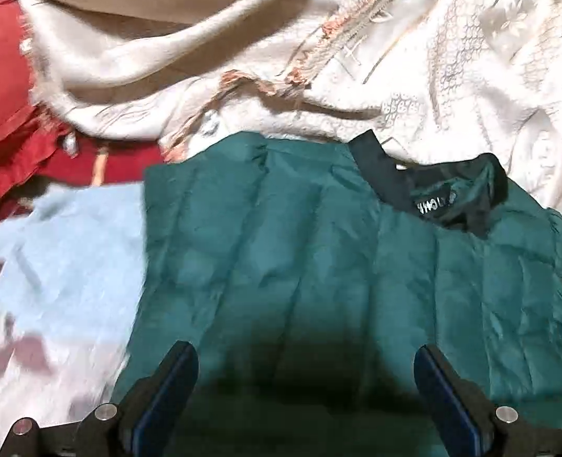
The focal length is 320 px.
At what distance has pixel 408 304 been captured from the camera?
19.9cm

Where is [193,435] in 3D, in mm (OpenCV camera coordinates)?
(-47, 103, 136)

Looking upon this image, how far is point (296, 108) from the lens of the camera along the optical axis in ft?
1.017

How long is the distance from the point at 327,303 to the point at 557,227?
30.6 centimetres

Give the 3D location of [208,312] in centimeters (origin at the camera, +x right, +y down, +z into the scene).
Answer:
(-4.5, 5.1, 19.3)

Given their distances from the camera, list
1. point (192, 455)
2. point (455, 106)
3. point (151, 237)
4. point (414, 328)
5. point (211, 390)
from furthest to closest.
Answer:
point (455, 106) > point (151, 237) > point (414, 328) > point (211, 390) > point (192, 455)

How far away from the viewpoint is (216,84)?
0.312 metres

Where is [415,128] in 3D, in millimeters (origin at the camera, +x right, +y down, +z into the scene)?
(146, -115, 325)

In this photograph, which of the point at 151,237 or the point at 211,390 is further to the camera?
the point at 151,237

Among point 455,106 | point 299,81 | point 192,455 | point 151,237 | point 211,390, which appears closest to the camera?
point 192,455

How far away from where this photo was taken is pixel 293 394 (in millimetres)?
164

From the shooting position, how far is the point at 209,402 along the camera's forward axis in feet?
0.501

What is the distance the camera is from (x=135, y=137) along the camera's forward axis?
32.5cm

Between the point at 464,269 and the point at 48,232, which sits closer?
the point at 464,269

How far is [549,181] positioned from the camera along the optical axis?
0.319m

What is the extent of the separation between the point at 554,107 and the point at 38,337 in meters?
0.634

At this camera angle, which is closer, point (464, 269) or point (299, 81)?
point (464, 269)

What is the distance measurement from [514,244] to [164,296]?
1.071 ft

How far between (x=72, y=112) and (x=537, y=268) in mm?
546

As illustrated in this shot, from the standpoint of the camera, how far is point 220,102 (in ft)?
1.039

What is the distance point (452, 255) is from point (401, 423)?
126 millimetres

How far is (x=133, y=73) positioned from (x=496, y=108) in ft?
1.421

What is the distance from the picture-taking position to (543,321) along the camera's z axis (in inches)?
8.94
